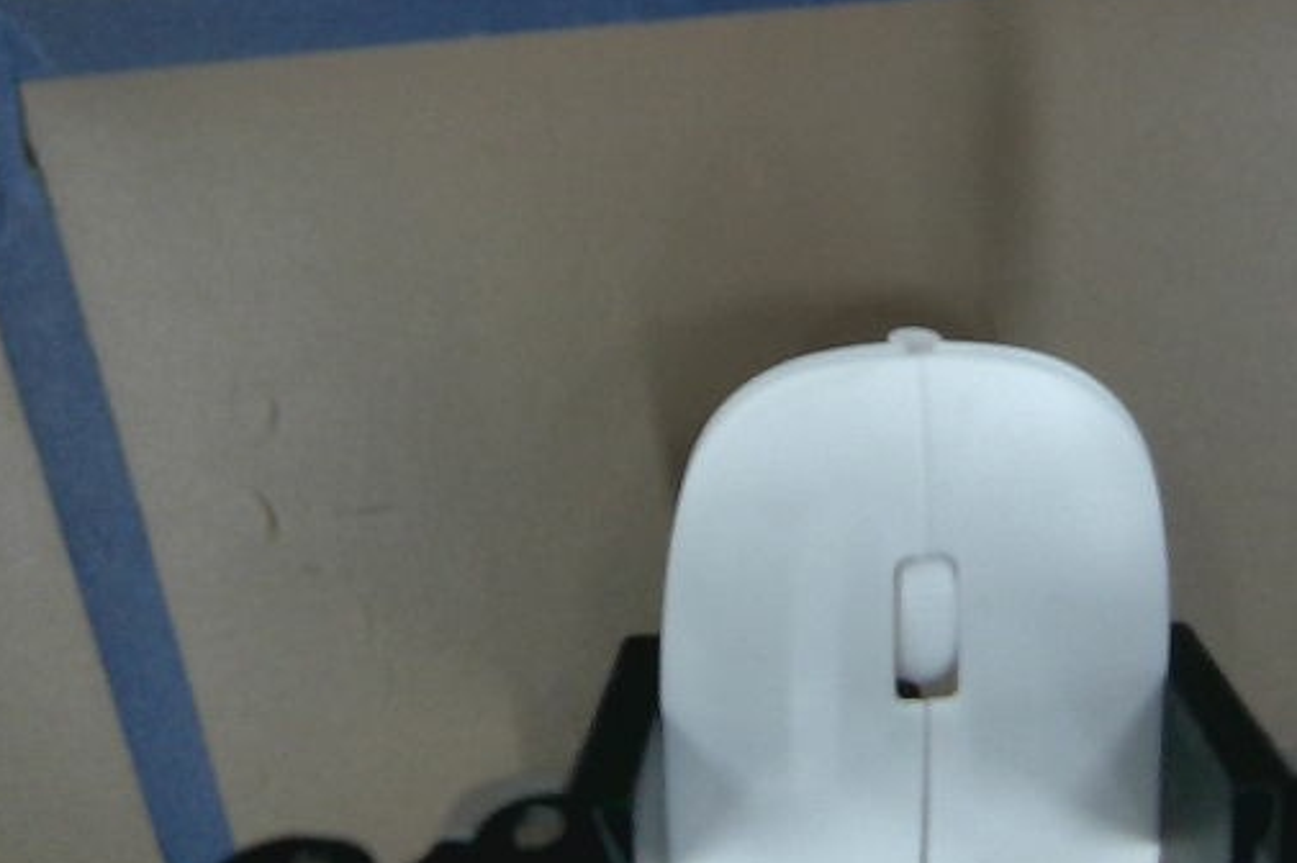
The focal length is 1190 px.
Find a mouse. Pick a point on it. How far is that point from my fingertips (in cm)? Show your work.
Where the fingertips would meet: at (902, 689), depth ≈ 16.0 cm
Mouse: at (915, 607), depth ≈ 13.6 cm
Forward = object depth − fingertip depth = 13.6 − 16.0 = -2.4 cm
Right of the fingertips ≈ 0.0 cm
Down from the fingertips ≈ -1.8 cm
Distance = √(forward² + right² + down²) = √((-2.4)² + 0.0² + (-1.8)²) = 3.0 cm
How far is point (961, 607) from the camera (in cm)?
13.6
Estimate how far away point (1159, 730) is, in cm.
13.9
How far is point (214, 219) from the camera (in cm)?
13.7
